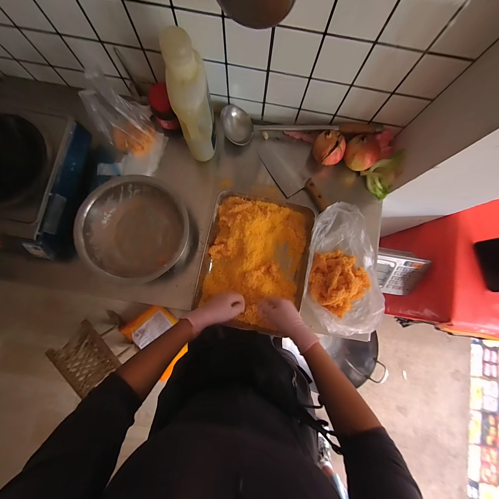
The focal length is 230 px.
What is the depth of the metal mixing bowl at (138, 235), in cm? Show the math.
Endpoints: (73, 230), (189, 230)
Real size ≈ 31.9 cm
Apparent size = 189 − 73 = 116 px
Distance from the camera = focal length × real size ÷ apparent size = 230 × 31.9 ÷ 116 = 63.2 cm
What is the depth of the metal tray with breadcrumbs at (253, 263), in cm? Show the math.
Endpoints: (267, 199), (239, 328)
Real size ≈ 36.4 cm
Apparent size = √((267 − 239)² + (328 − 199)²) = 132 px
Distance from the camera = focal length × real size ÷ apparent size = 230 × 36.4 ÷ 132 = 63.4 cm
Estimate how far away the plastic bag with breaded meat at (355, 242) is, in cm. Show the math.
Endpoints: (355, 206), (336, 335)
Real size ≈ 34.8 cm
Apparent size = √((355 − 336)² + (335 − 206)²) = 130 px
Distance from the camera = focal length × real size ÷ apparent size = 230 × 34.8 ÷ 130 = 61.6 cm
